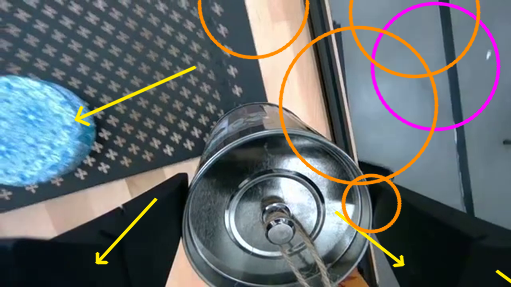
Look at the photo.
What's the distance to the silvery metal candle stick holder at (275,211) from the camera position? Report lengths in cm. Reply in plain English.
I'd say 9.3 cm.
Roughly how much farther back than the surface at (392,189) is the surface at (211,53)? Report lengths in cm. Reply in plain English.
11.4 cm farther.
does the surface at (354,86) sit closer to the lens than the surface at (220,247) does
Nope
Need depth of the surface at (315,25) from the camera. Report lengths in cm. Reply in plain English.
Maybe 34.7 cm.
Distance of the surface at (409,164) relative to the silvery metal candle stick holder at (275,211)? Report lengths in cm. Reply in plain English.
Straight line: 163.1 cm.
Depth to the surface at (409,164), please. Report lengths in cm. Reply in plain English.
Maybe 146.8 cm.
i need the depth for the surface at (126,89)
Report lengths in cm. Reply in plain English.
19.0 cm or so.
